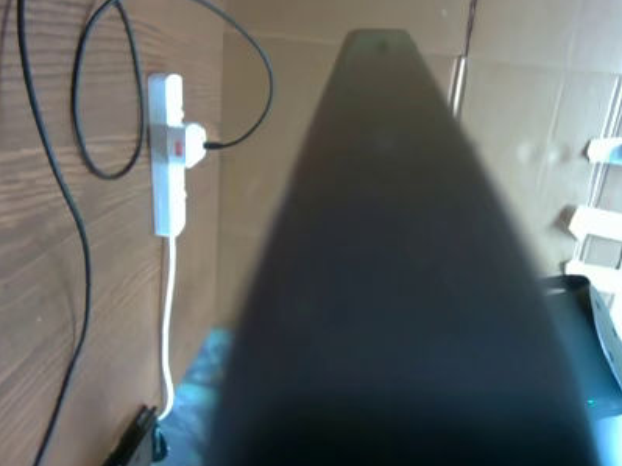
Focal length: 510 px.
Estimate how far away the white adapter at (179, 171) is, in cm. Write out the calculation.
Actual span ≈ 20.1 cm
Edges: (174, 76), (183, 228)
Apparent span = √((183 - 174)² + (228 - 76)²) = 152 px
Depth = focal length × actual span / apparent span = 510 × 20.1 / 152 = 67.4 cm
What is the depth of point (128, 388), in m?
0.64
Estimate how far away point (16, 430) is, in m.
0.41
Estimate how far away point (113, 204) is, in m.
0.54
